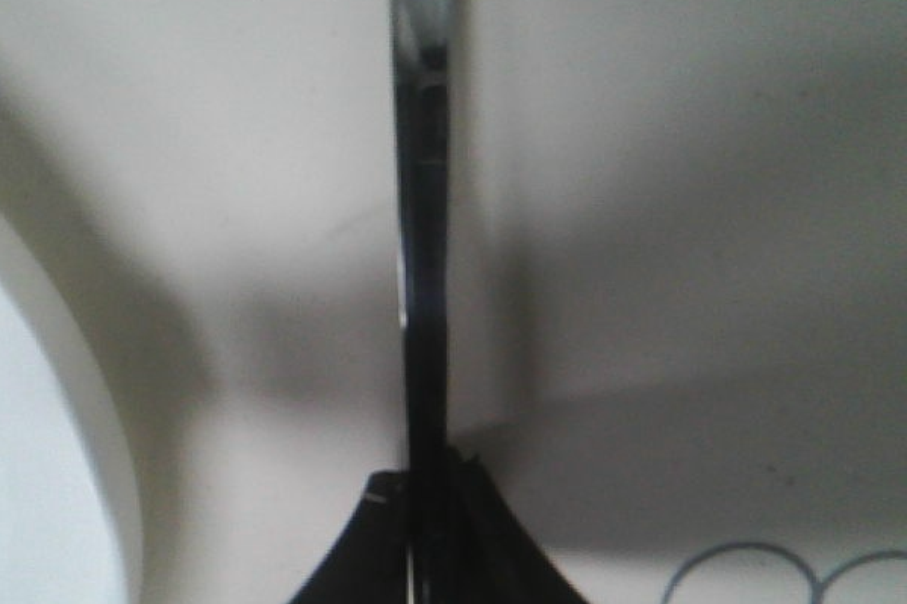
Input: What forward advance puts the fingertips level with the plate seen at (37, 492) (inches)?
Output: 1.0 in from the fingertips.
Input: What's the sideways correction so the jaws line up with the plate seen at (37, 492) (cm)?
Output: 7.6 cm left to line up with the plate seen at (37, 492).
